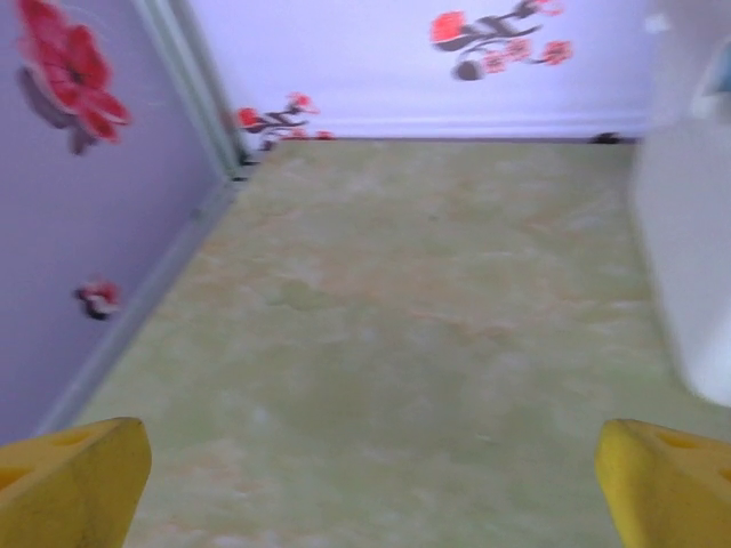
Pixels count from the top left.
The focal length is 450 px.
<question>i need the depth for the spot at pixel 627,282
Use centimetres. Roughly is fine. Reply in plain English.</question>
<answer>From where the picture was taken, the spot at pixel 627,282 is about 30 cm away.</answer>
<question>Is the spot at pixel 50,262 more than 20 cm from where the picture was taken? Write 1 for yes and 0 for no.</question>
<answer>1</answer>
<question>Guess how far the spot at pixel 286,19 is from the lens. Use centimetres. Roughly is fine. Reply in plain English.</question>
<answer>Looking through the camera, the spot at pixel 286,19 is about 42 cm away.</answer>
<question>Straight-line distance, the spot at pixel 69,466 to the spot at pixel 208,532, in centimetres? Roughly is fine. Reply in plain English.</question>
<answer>Straight-line distance, the spot at pixel 69,466 to the spot at pixel 208,532: 21 cm.</answer>
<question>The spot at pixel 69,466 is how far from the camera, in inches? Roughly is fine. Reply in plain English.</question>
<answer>Looking through the camera, the spot at pixel 69,466 is about 3 in away.</answer>
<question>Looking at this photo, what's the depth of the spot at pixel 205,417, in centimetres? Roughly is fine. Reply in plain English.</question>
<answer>From where the picture was taken, the spot at pixel 205,417 is about 29 cm away.</answer>
